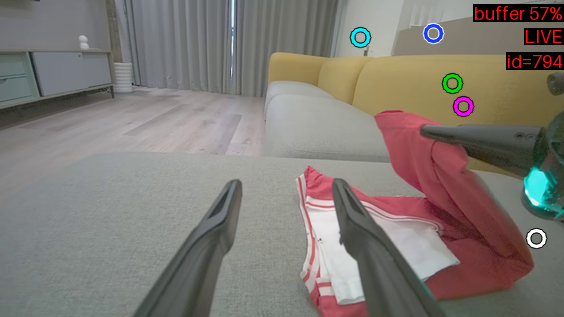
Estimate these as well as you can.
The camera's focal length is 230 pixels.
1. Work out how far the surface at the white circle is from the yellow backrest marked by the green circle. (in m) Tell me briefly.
Close to 0.664 m.
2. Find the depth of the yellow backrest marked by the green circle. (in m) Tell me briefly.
The camera is 0.778 m from the yellow backrest marked by the green circle.
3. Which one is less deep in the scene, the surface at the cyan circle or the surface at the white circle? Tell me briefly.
the surface at the white circle
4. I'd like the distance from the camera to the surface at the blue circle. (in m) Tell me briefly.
Estimated at 1.324 m.
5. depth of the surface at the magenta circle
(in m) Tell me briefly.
I'd estimate 0.720 m.
